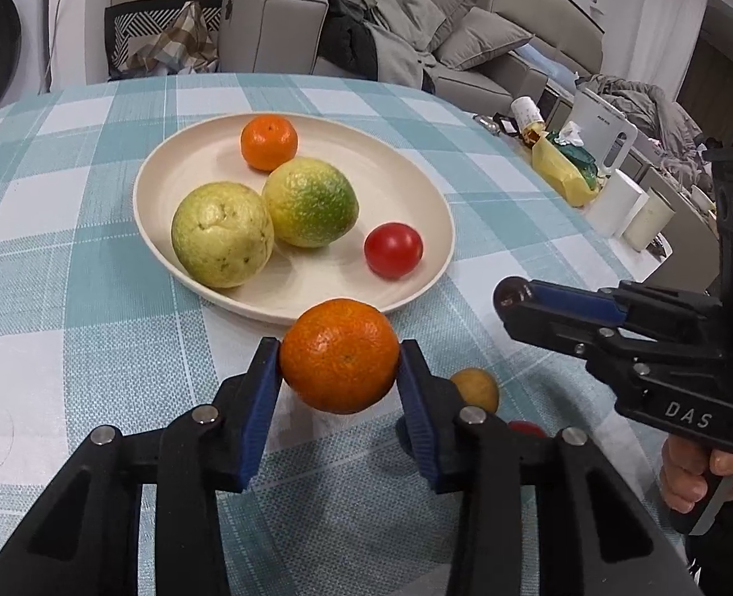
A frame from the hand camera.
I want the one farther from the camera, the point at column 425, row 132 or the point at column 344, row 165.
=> point at column 425, row 132
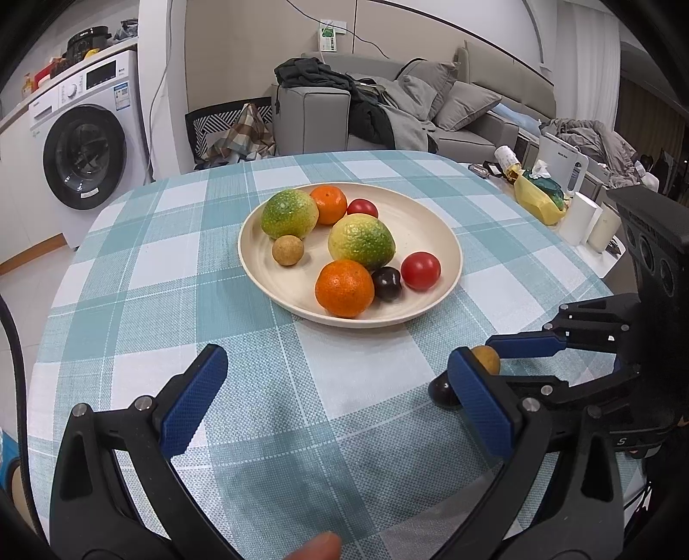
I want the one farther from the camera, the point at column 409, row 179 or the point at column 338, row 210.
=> point at column 409, row 179
